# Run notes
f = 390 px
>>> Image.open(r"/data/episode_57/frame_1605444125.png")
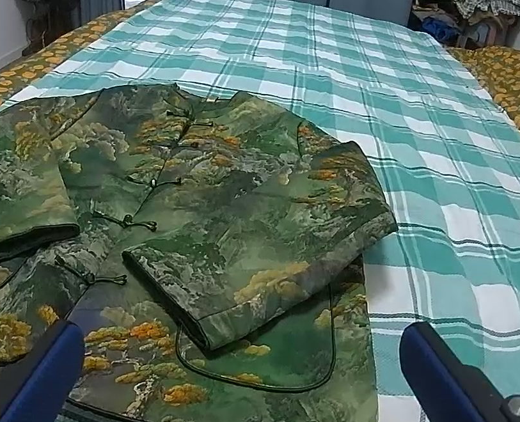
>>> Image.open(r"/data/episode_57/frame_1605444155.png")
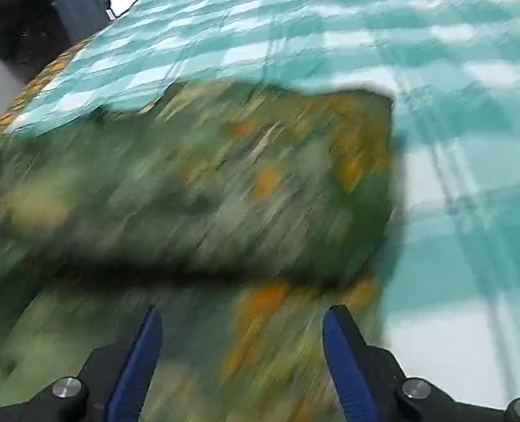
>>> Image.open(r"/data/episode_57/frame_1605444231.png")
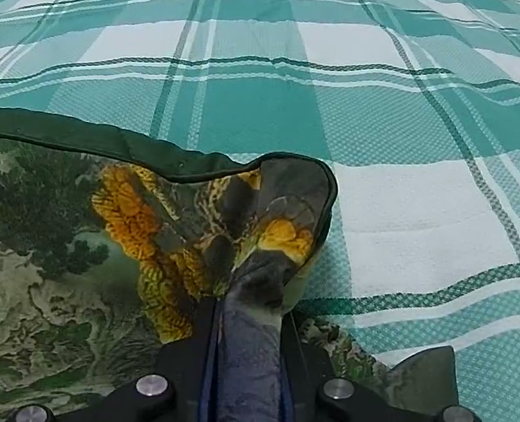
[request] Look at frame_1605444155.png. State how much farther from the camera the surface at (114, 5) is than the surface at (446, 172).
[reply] 244.1 cm
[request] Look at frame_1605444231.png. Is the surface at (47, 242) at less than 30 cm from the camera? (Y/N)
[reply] Y
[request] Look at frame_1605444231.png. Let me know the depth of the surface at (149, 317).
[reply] 11.5 cm
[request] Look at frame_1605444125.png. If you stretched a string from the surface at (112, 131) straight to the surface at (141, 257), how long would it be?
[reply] 32.6 cm
